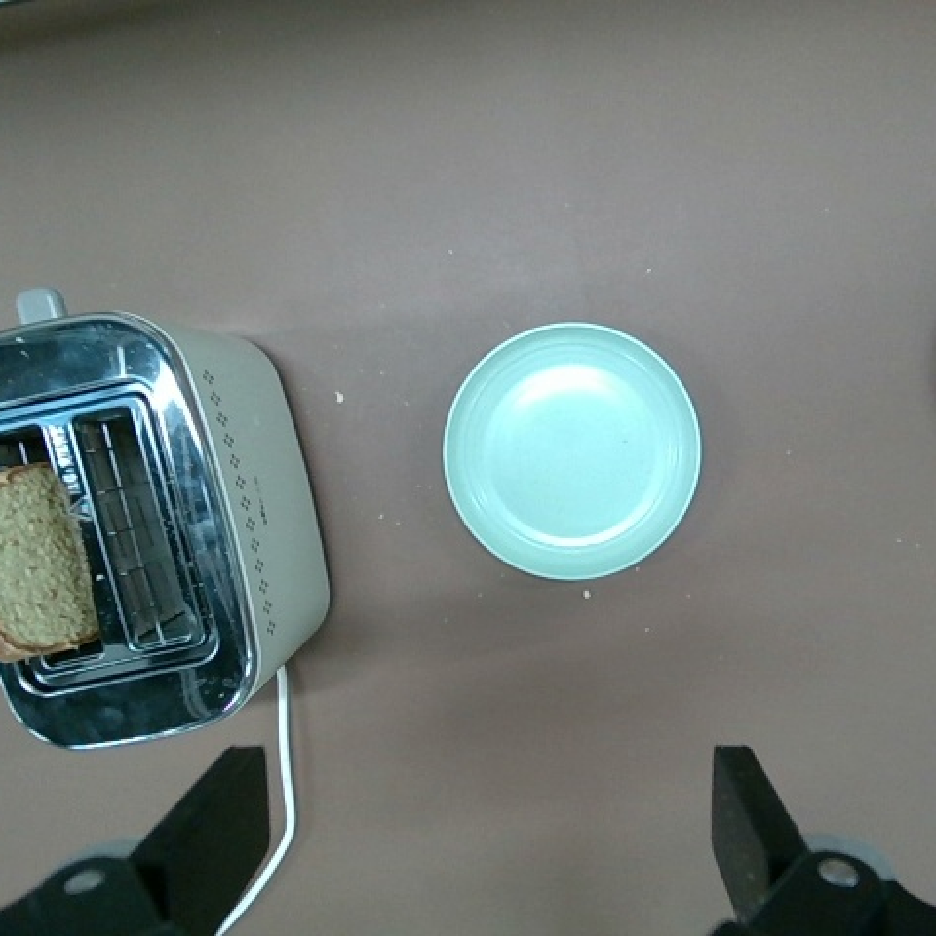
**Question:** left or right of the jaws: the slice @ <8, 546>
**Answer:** left

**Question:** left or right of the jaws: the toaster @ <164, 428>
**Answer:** left

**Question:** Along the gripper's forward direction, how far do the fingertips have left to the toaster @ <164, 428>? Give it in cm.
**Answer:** 26.4 cm

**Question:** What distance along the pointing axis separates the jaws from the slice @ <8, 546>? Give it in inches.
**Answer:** 9.5 in

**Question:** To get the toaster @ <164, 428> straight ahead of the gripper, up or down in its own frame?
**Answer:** up

